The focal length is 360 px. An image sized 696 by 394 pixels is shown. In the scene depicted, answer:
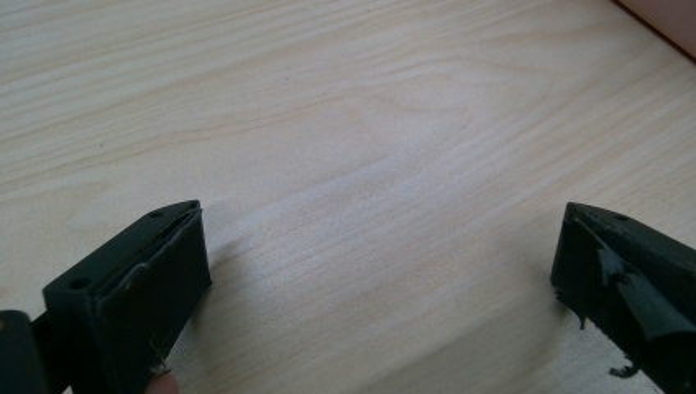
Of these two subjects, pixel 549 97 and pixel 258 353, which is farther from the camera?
pixel 549 97

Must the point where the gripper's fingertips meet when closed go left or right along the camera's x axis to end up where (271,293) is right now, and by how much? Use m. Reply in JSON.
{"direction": "left", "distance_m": 0.034}

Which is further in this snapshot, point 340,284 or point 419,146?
point 419,146

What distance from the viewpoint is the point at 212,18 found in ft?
0.541

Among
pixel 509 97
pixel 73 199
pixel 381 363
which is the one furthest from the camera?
pixel 509 97

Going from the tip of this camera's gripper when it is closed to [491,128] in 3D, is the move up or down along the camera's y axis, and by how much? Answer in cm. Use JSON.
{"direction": "up", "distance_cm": 3.4}

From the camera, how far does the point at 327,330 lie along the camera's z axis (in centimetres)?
10.7

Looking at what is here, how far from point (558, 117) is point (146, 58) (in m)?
0.175

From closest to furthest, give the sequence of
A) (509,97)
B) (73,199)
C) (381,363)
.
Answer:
1. (381,363)
2. (73,199)
3. (509,97)

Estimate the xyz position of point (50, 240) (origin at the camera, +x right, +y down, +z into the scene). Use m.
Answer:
(-0.100, 0.015, 0.119)

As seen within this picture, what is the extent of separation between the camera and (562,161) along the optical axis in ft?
0.439

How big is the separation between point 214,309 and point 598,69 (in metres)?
0.179

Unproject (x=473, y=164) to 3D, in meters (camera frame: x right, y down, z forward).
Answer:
(0.047, -0.012, 0.133)

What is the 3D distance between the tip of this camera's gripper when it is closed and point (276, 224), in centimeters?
3.5

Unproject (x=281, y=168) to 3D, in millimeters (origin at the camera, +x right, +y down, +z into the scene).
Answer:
(-25, -11, 131)

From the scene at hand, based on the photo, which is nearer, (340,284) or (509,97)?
(340,284)

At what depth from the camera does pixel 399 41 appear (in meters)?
0.160

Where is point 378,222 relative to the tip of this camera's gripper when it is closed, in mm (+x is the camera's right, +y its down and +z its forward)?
(1, 1, 9)

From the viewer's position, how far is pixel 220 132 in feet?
0.452

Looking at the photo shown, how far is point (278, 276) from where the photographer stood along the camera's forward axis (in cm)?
11.4

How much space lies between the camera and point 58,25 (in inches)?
6.38

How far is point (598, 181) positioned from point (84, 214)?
7.26 inches

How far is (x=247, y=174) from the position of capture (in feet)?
0.427

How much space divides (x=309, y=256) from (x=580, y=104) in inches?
4.98

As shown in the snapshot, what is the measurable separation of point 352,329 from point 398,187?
51 mm

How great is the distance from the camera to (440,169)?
131 millimetres

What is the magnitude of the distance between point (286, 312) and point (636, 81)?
0.172m
